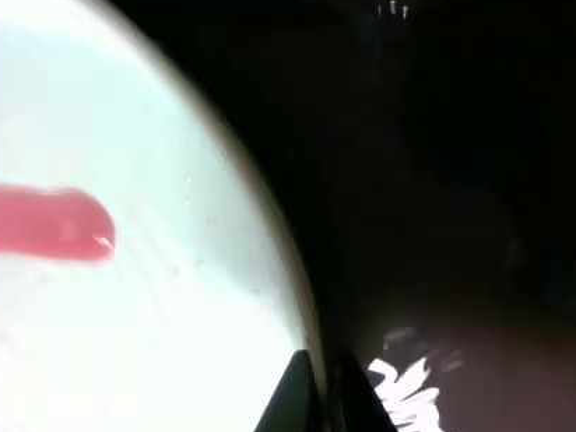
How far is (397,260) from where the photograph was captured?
0.351ft

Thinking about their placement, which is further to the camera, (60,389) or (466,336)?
(60,389)

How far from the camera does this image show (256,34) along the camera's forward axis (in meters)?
0.104

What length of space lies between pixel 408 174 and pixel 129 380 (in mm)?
94

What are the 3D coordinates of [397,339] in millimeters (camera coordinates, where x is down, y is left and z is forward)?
(31, -28, 112)

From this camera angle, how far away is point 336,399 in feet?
0.243

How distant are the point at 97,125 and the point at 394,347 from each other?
9.4 cm

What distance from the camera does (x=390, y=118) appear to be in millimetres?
99

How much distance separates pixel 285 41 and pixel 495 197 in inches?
2.29

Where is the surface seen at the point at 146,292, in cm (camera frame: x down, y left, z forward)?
(2.0, 3.7, 12.1)

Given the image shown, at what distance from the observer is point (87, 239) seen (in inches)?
4.80

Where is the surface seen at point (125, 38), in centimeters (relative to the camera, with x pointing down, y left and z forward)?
(-4.4, 4.0, 11.4)

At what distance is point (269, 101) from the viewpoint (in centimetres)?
10.7

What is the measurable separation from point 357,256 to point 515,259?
0.036m

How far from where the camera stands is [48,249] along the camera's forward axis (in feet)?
0.419

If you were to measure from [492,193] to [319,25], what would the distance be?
0.053 m

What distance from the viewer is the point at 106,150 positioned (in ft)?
0.381

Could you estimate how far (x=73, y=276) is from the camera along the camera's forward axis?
0.127 m
